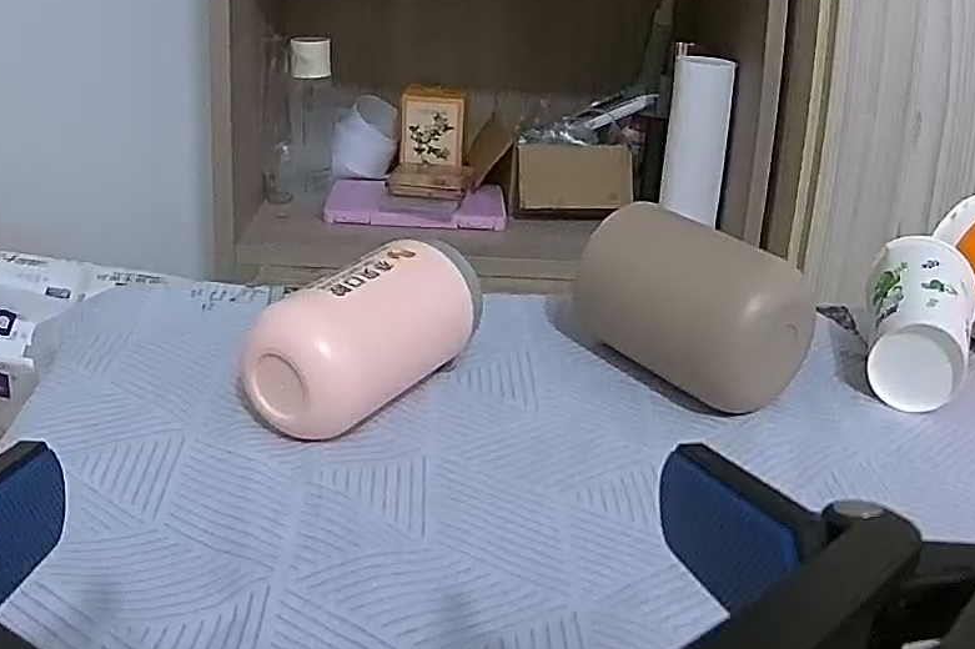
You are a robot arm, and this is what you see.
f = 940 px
Question: Is the white leaf-print paper cup at (918, 322) positioned on the right or on the left of the taupe cup at (697, 307), as seen in the image?
Answer: Right

Question: To put the white leaf-print paper cup at (918, 322) where the pink cup at (360, 338) is, should it go right or left in the photo?
Answer: Left

Question: Does the pink cup at (360, 338) come in wider than 10 centimetres?
Answer: No

